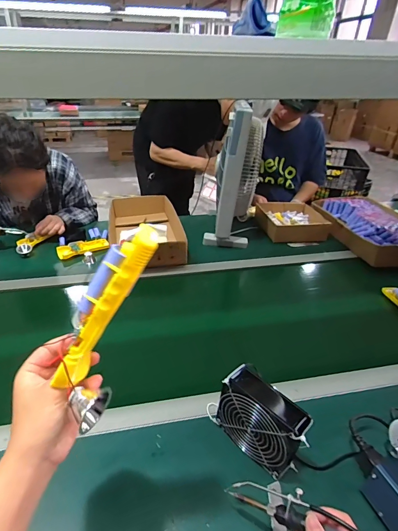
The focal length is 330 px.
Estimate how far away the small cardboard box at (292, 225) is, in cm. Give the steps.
Endpoints: (257, 222), (331, 222)
Real size ≈ 27.8 cm
Size in the image = 331 - 257 = 74 px
Distance = focal length × real size / size in the image = 330 × 27.8 / 74 = 124.0 cm
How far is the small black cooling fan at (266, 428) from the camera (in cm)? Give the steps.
Endpoints: (221, 382), (298, 448)
Real size ≈ 15.3 cm
Size in the image = √((298 - 221)² + (448 - 382)²) = 101 px
Distance = focal length × real size / size in the image = 330 × 15.3 / 101 = 50.0 cm
